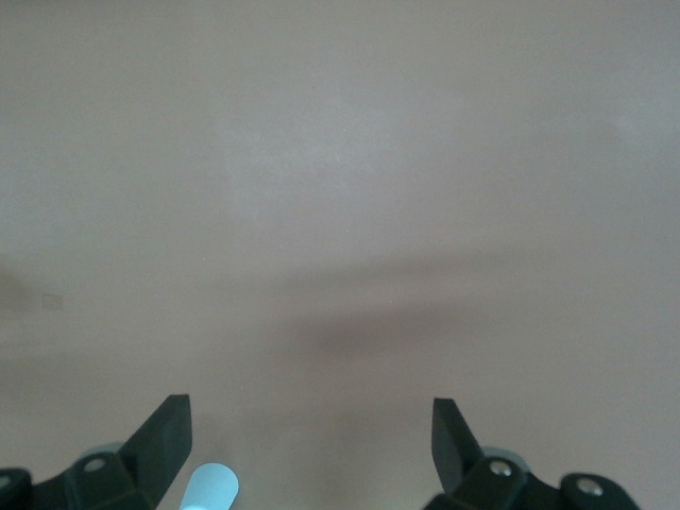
Query: what depth is the surface at column 522, row 22 at
Result: 21.1 inches
Query: what depth is the surface at column 474, row 443 at
Result: 4.6 inches
Query: what depth is the surface at column 65, row 298 at
Result: 23.3 inches
Query: what depth is the surface at column 599, row 383 at
Result: 23.7 inches
